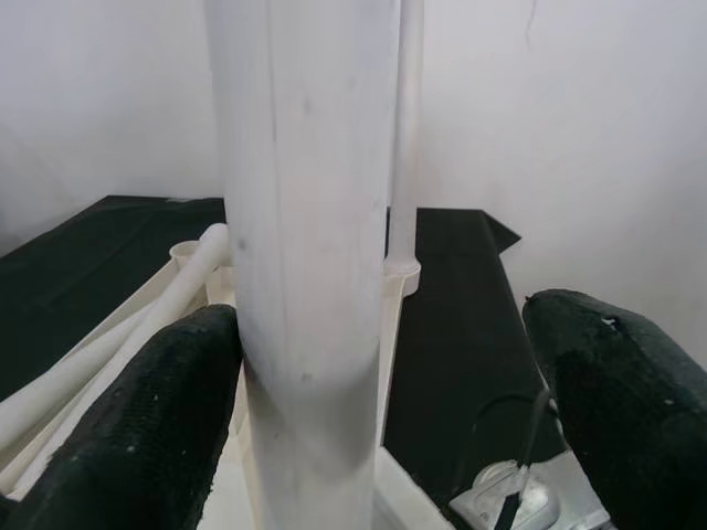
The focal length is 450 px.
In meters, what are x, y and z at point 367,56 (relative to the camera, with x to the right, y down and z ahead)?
(0.001, -0.032, 0.068)

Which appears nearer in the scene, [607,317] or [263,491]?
[607,317]

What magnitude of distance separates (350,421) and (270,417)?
17 mm

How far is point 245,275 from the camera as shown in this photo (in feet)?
0.277

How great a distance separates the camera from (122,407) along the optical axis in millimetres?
63

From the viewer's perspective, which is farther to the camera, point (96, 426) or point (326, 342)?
point (326, 342)

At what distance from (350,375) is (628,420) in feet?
0.164

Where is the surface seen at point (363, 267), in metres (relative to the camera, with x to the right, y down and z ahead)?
(0.001, 0.001, 0.089)

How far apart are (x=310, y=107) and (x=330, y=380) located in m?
0.051

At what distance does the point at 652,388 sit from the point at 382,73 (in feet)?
0.203

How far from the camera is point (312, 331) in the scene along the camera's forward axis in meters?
0.083

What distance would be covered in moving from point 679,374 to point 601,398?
13mm

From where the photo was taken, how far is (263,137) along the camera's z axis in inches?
2.86

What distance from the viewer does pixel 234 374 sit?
8.9 cm

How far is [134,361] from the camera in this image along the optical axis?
0.072m

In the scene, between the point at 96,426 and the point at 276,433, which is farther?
the point at 276,433

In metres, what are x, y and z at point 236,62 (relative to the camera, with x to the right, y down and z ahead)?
(-0.019, -0.033, 0.072)

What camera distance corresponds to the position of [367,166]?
0.077 metres

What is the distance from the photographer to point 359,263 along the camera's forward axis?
0.284ft

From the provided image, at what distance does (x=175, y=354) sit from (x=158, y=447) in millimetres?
16

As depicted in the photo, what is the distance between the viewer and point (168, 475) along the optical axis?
2.48 inches
